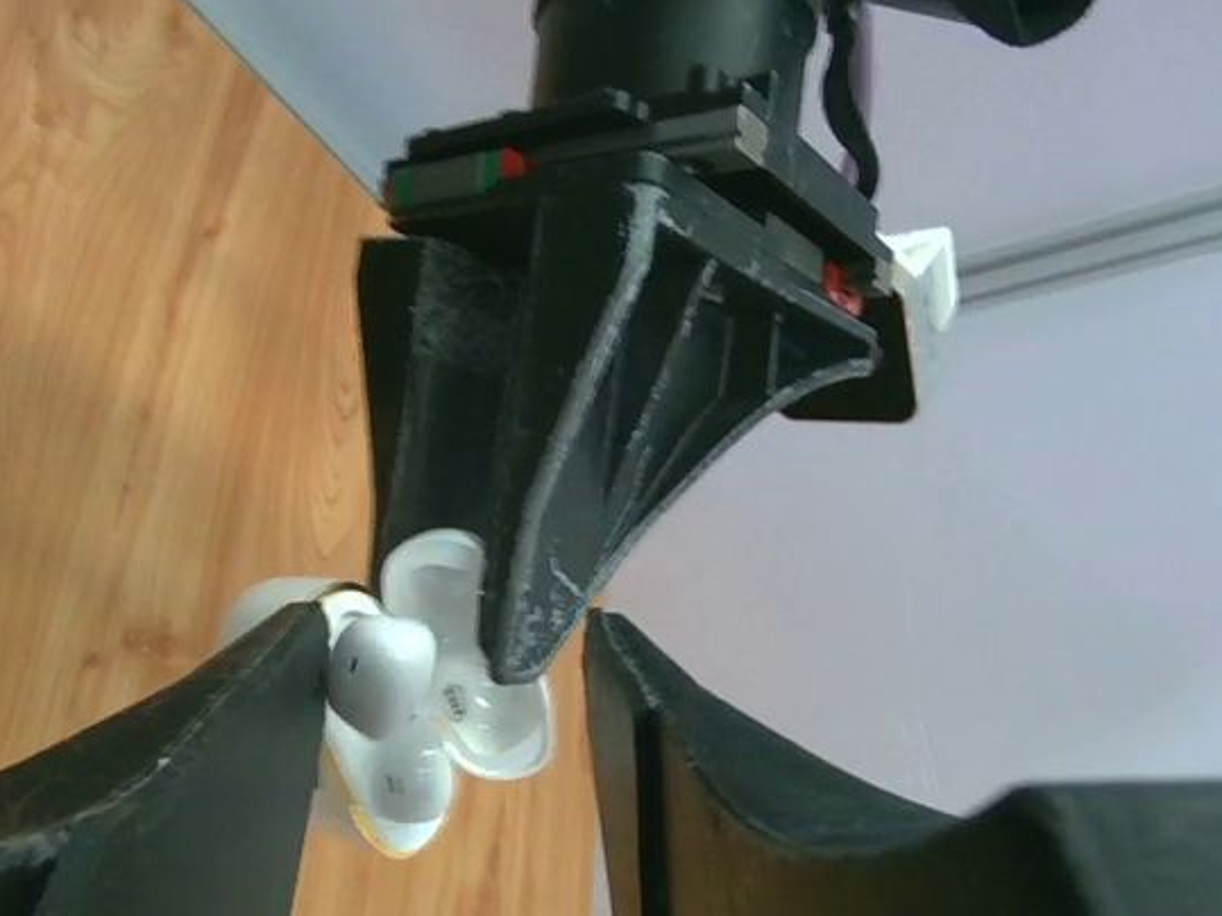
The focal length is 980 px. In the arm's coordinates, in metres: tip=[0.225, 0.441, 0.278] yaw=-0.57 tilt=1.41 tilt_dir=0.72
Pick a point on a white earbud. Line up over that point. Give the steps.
White earbud: pixel (379, 658)
Going straight down, the gripper lands at: (406, 643)
Gap right in the image ≈ -0.004 m
Gap up in the image ≈ -0.004 m
Image right, in the arm's axes = (cos(yaw), sin(yaw)) = (cos(-0.57), sin(-0.57)) = (0.842, -0.540)
Image up, in the arm's axes = (-sin(yaw), cos(yaw)) = (0.540, 0.842)
Move = gap right * image right + gap up * image up = -0.004 * (0.842, -0.540) + (-0.004) * (0.540, 0.842) = (-0.006, -0.001) m
Goal = tip + move = (0.225, 0.441) + (-0.006, -0.001) = (0.219, 0.440) m
Distance to move = sqrt((-0.006)^2 + (-0.001)^2) = 0.006 m
Lined up to begin with (within 0.02 m)? 0.006 < 0.02, so yes
